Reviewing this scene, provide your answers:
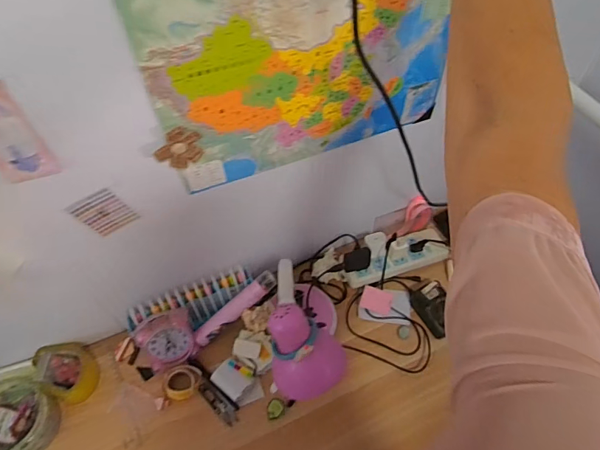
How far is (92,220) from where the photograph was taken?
59.6cm

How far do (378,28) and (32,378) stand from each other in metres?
0.80

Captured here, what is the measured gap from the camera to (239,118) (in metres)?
0.55

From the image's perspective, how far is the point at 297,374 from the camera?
60.3 cm

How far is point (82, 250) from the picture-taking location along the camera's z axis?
0.68 meters

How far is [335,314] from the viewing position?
2.744ft

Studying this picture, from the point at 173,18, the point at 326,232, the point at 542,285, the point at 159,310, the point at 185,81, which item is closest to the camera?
the point at 542,285

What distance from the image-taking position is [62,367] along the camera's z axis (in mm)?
779

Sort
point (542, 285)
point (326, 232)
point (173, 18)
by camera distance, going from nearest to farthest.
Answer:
point (542, 285)
point (173, 18)
point (326, 232)

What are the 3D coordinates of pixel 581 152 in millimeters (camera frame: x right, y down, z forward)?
(587, -151, 832)

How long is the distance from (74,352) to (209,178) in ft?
1.46

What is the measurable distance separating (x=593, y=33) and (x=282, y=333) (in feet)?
2.66

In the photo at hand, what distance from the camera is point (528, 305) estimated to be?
21.2 cm

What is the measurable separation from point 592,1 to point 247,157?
73.7 cm

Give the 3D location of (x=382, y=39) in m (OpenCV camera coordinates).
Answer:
(0.109, -0.243, 0.541)

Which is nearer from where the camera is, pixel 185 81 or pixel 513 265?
pixel 513 265

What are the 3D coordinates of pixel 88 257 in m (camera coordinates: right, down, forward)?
(-0.334, 0.051, 0.689)

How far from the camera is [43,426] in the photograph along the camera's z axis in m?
0.72

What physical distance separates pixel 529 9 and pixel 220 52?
320 mm

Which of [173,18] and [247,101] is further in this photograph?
[247,101]

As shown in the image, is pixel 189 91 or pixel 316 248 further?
pixel 316 248

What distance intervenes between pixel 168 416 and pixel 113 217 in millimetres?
376

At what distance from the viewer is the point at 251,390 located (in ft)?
2.54
